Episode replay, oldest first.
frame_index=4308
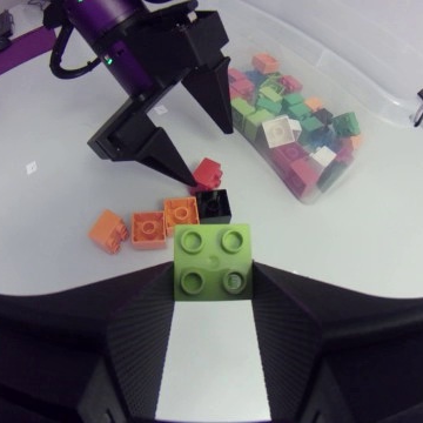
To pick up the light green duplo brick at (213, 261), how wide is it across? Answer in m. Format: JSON {"value_m": 0.029}
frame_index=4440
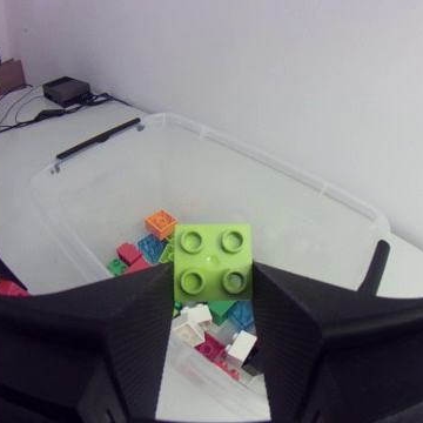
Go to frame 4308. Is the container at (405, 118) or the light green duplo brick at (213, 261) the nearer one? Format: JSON {"value": "light green duplo brick"}
